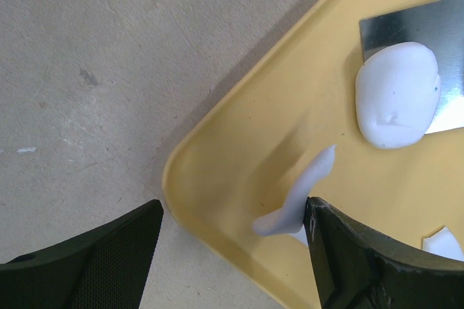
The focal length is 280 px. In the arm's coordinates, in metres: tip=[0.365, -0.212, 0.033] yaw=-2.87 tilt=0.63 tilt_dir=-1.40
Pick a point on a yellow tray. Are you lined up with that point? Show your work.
Yellow tray: at (435, 183)
Where the gripper would land if it went straight down: (235, 189)
Gap right in the image ≈ 0.134 m
Gap up in the image ≈ -0.001 m
Image right, in the arm's axes = (cos(yaw), sin(yaw)) = (cos(-2.87), sin(-2.87)) = (-0.963, -0.268)
Image up, in the arm's axes = (-sin(yaw), cos(yaw)) = (0.268, -0.963)
Move = gap right × image right + gap up × image up = 0.134 × (-0.963, -0.268) + (-0.001) × (0.268, -0.963) = (-0.129, -0.035) m
New position = tip + move = (0.365, -0.212) + (-0.129, -0.035) = (0.236, -0.247) m
Distance to move = √((-0.129)² + (-0.035)²) = 0.134 m
Lined up (within 0.02 m)? 0.134 ≥ 0.02, so no
